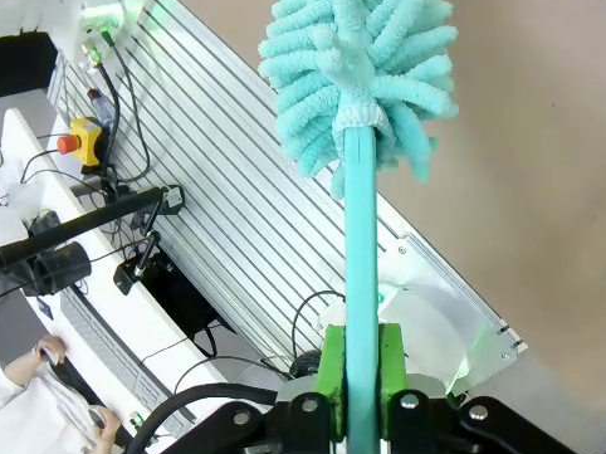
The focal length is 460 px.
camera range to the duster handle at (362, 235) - 0.13 m.
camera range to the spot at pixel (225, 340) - 0.88 m.
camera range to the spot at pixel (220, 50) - 0.66 m.
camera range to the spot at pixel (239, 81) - 0.66 m.
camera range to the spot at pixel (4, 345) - 2.68 m.
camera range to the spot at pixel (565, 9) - 0.29 m.
